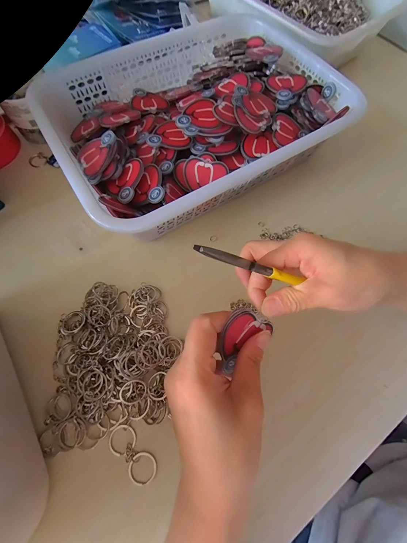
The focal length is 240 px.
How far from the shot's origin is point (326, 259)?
171mm

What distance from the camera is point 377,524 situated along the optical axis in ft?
0.704

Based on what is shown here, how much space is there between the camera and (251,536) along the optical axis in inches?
7.31

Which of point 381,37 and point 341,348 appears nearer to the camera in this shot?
point 341,348

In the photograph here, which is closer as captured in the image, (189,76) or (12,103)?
(12,103)

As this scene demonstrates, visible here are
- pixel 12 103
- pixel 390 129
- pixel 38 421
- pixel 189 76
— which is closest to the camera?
pixel 38 421

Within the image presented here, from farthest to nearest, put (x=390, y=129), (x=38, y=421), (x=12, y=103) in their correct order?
(x=390, y=129) > (x=12, y=103) > (x=38, y=421)

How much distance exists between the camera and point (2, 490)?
153 mm

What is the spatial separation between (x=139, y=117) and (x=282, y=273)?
27.7 cm

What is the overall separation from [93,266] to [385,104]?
1.814 feet

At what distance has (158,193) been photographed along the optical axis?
9.96 inches

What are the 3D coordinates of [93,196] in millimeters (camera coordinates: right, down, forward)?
(-109, -75, 235)

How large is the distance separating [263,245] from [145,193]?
5.62 inches

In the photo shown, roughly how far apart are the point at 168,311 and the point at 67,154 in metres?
0.200

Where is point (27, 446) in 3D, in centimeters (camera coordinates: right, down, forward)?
(-14.4, 14.3, 19.3)

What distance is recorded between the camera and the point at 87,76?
313 millimetres

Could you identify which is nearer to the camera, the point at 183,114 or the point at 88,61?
the point at 183,114

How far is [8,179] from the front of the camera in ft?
1.108

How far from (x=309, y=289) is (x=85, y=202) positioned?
212 millimetres

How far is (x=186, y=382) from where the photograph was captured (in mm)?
140

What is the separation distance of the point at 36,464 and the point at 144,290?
0.558 feet

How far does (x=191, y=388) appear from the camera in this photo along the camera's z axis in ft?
0.453

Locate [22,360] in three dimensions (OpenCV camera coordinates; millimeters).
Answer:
(-184, 91, 240)
